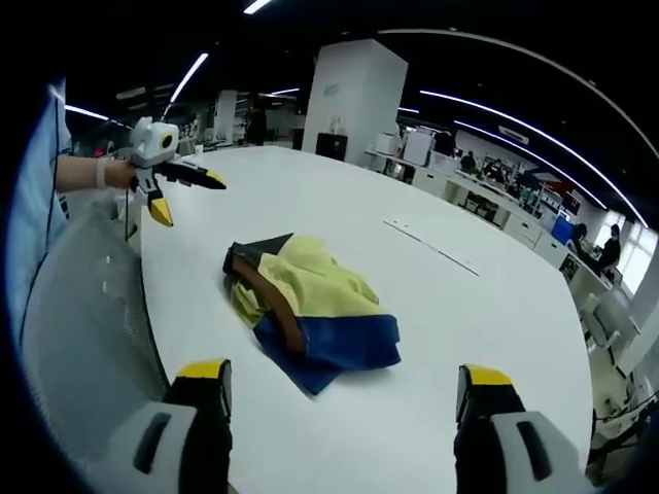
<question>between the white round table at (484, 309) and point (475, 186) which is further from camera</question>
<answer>point (475, 186)</answer>
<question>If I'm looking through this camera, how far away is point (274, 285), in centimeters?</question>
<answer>24.8 cm</answer>
